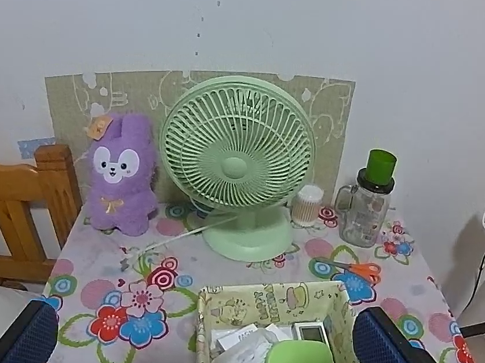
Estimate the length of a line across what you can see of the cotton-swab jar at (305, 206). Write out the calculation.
Real size ~ 8.8 cm
Opposite edges: (299, 225), (313, 184)
Size in pixels = sqrt((313 - 299)**2 + (225 - 184)**2) = 43 px
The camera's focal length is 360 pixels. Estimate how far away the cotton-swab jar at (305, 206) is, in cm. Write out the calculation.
Distance = focal length * real size / size in pixels = 360 * 8.8 / 43 = 73.7 cm
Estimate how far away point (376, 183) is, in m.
0.574
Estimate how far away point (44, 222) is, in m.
0.798
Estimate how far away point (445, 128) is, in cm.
64.8
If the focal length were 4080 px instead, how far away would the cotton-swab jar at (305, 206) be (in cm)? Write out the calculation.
Distance = focal length * real size / size in pixels = 4080 * 8.8 / 43 = 835.0 cm
